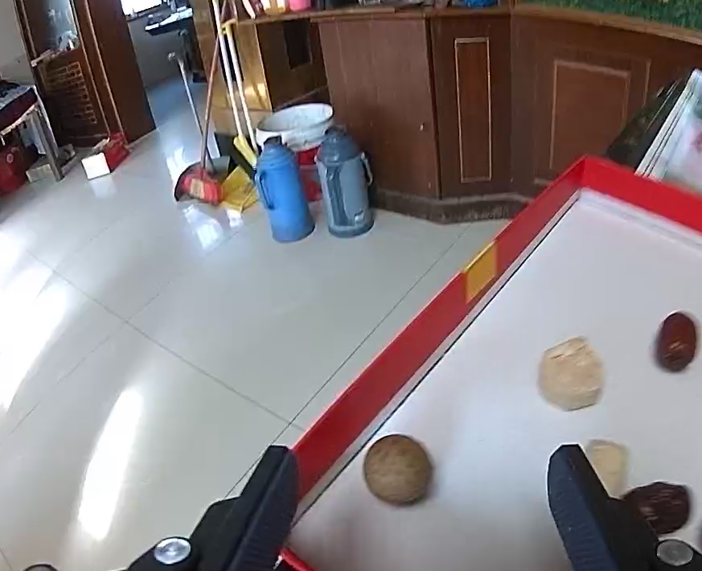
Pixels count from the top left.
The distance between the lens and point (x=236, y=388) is 4.1 feet.
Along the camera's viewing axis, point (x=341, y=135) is 5.1 feet out.
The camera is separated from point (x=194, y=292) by 5.3 feet.
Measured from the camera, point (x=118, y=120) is 10.1 feet away.
